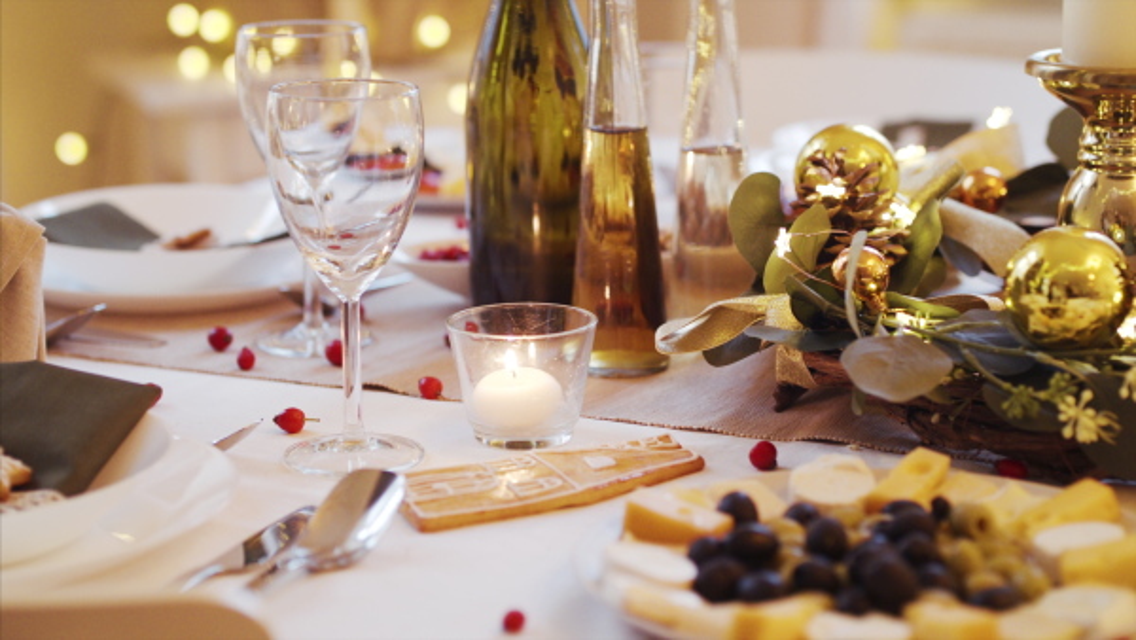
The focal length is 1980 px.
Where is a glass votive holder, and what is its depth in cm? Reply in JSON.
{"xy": [523, 370], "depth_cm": 94.9}
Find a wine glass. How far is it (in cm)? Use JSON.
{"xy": [347, 224], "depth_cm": 90.9}
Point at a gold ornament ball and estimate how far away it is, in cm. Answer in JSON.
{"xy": [1068, 288], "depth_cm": 88.5}
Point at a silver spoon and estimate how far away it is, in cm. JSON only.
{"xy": [339, 527], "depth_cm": 81.8}
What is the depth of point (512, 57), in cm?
115.7
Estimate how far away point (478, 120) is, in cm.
116.4
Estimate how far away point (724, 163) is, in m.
1.132
